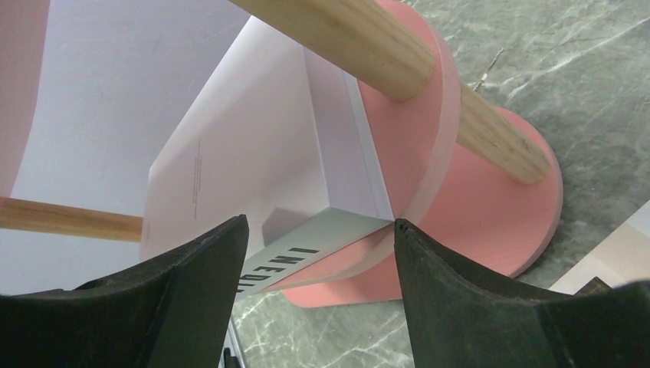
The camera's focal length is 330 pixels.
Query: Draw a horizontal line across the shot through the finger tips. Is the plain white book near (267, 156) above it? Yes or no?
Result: yes
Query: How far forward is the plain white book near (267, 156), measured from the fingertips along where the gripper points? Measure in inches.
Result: about 1.5 inches
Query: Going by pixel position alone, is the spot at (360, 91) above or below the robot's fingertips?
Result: above
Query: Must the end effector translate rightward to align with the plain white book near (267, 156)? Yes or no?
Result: no
